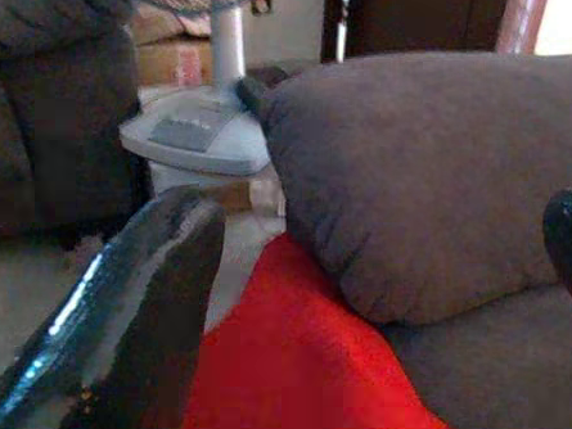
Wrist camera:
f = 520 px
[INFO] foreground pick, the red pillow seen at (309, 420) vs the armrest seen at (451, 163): the red pillow
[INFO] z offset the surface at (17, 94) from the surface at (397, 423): 23.6 inches
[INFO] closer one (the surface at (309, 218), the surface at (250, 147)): the surface at (309, 218)
